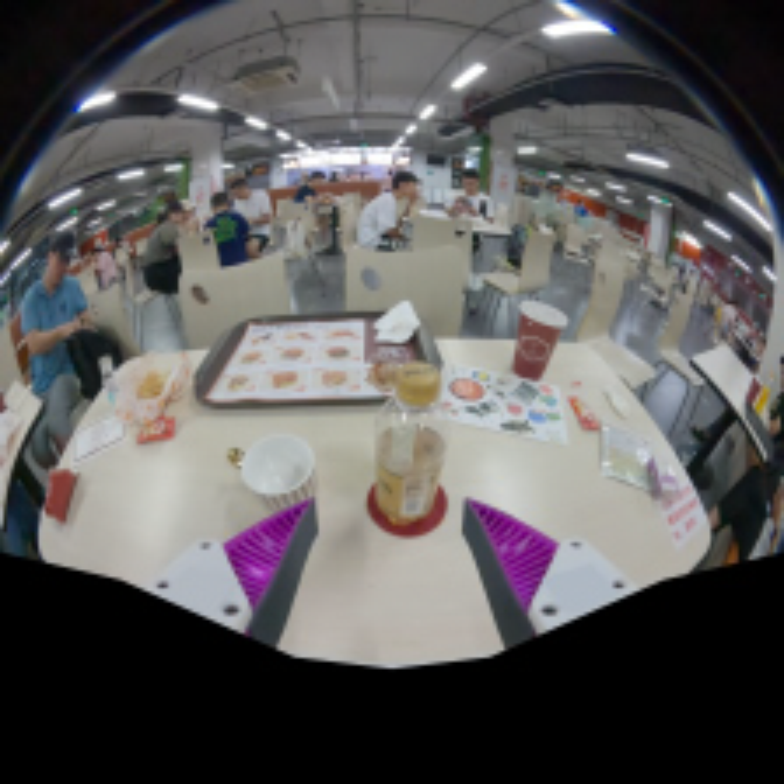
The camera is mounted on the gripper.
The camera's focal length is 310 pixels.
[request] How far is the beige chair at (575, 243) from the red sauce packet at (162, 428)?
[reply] 498.9 cm
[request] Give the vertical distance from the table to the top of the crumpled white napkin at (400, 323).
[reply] 4.0 cm
